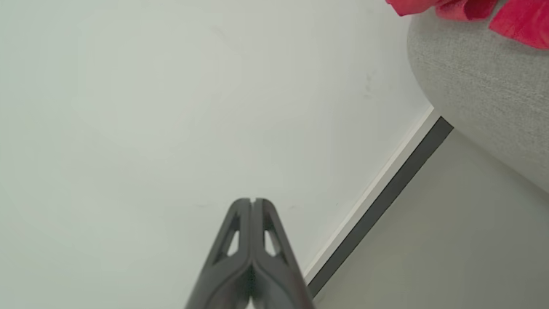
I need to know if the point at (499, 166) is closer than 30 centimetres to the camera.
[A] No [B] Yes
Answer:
A
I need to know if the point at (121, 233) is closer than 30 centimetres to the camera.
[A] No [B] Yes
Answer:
A
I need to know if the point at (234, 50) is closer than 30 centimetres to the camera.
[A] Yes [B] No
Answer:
B
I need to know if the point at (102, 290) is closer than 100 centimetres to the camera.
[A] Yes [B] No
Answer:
A
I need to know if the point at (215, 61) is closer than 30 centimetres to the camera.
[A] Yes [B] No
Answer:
B
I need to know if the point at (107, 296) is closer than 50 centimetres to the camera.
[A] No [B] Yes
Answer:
A
